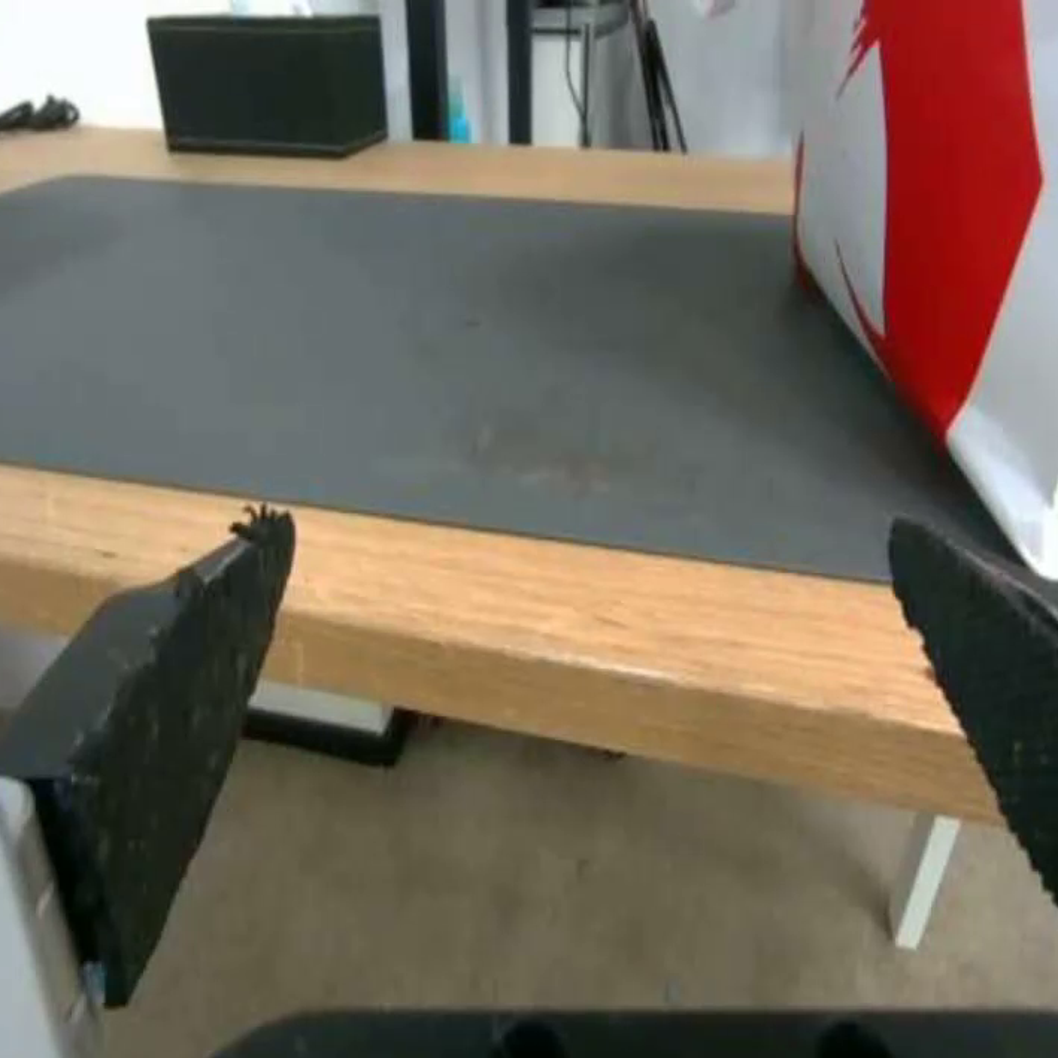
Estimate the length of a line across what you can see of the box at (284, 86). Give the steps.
Real size ≈ 23.1 cm
Opposite edges: (157, 86), (384, 86)
Apparent size = 384 - 157 = 227 px
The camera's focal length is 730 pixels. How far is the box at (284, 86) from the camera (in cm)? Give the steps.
Distance = focal length × real size / apparent size = 730 × 23.1 / 227 = 74.3 cm
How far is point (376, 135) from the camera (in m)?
0.812
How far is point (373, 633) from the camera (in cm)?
23.2
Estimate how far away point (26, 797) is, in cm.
7.0
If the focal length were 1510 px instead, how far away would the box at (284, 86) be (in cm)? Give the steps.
Distance = focal length × real size / apparent size = 1510 × 23.1 / 227 = 153.7 cm
